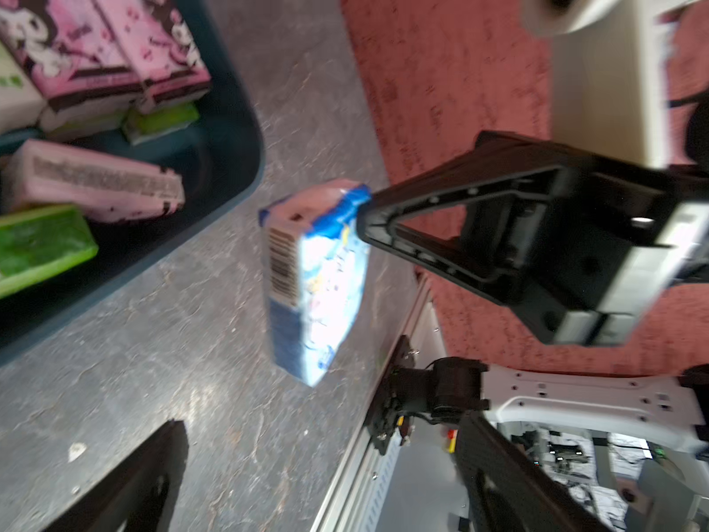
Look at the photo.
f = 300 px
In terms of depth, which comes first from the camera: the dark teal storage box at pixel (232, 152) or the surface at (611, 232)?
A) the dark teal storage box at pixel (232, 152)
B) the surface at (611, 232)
B)
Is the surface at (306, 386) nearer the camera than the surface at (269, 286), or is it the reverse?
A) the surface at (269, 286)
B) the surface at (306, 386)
A)
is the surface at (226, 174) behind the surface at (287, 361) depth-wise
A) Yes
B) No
A)
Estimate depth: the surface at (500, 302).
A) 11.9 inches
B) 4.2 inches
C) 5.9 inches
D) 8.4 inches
C)
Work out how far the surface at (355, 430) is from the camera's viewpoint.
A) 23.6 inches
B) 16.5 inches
B)
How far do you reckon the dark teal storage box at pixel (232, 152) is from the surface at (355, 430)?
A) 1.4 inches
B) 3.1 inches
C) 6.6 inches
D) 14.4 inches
D)
